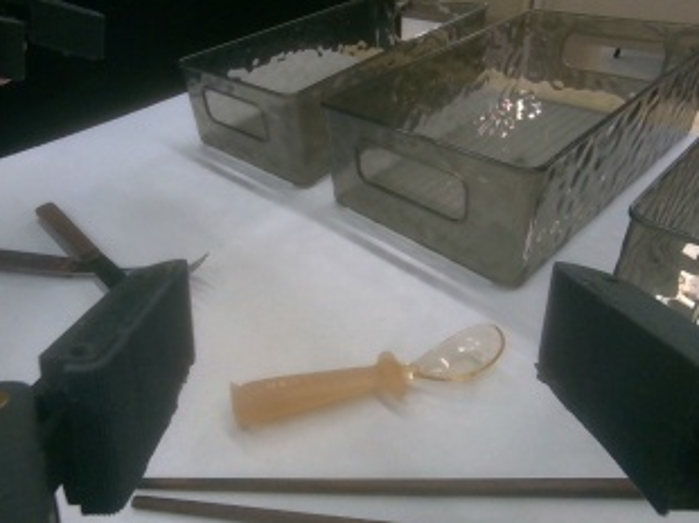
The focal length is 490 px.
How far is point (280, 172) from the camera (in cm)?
39.2
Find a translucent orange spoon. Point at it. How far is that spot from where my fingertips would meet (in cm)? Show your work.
Where the fingertips would meet: at (360, 283), depth: about 11.2 cm
Translucent orange spoon: at (273, 397), depth: about 22.8 cm
Forward = object depth - fingertip depth = 22.8 - 11.2 = 11.6 cm
Right of the fingertips: about -3.1 cm
Down from the fingertips: about 6.0 cm
Straight-line distance = sqrt(forward^2 + right^2 + down^2) = sqrt(11.6^2 + (-3.1)^2 + 6.0^2) = 13.4 cm
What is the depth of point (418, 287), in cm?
28.4
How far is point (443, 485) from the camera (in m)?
0.192
